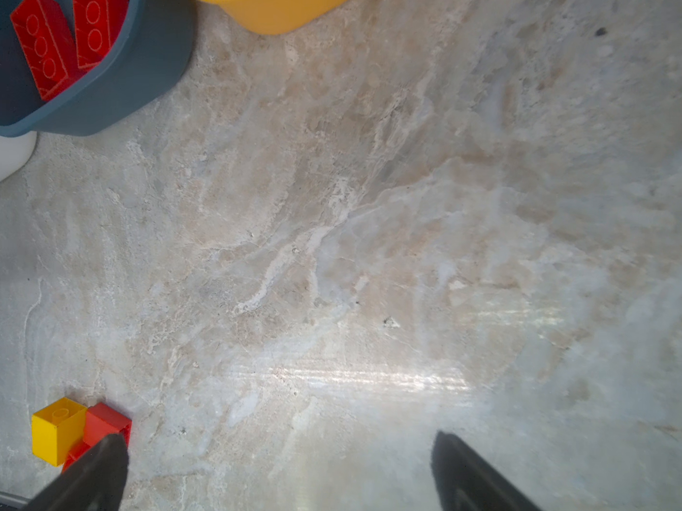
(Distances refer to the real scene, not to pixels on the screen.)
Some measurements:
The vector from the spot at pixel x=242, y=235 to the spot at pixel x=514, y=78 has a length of 17.5 cm.
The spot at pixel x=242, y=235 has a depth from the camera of 22.3 cm.
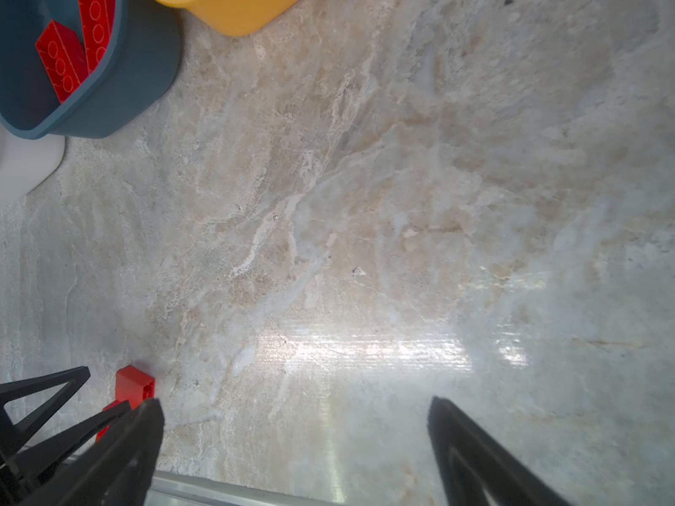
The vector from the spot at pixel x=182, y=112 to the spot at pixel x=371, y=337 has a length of 23.0 cm.
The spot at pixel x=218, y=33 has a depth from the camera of 20.9 cm.
